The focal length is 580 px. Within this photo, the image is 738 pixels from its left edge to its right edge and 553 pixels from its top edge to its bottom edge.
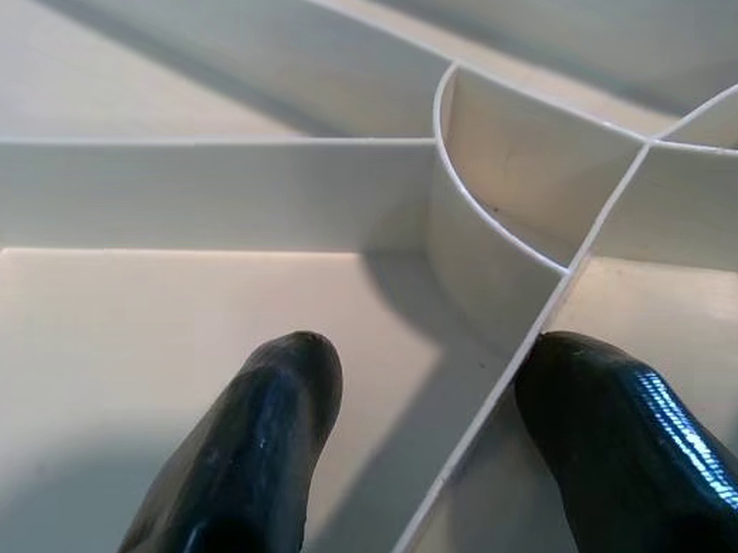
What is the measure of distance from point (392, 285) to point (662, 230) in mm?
56

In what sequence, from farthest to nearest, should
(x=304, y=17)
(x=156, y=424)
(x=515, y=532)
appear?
(x=304, y=17) → (x=156, y=424) → (x=515, y=532)

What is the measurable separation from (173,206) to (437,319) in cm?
6.4

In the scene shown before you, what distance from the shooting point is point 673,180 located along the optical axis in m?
0.10

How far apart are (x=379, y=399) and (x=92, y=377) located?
6.2 cm

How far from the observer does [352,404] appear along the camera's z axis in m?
0.11

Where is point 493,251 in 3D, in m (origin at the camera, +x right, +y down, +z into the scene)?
(0.023, -0.004, 0.103)

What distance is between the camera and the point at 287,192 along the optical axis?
121 millimetres

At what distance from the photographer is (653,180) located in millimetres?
102

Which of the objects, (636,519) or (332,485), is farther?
(332,485)

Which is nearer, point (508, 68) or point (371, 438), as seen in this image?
point (371, 438)

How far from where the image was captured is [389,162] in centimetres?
11.0

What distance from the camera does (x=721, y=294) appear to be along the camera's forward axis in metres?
0.11

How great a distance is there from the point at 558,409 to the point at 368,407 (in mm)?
38

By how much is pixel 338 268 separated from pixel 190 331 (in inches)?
1.40

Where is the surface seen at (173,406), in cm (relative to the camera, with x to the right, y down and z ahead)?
(-3.9, 2.6, 11.5)

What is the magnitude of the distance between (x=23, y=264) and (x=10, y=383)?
1.38 inches

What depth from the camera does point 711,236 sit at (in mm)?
110

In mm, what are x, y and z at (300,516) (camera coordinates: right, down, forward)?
(-9, 32, 74)

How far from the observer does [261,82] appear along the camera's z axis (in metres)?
0.17

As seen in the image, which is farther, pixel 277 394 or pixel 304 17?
pixel 304 17

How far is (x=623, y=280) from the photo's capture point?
0.12 metres

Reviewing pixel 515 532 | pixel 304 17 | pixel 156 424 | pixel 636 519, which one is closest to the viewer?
pixel 636 519
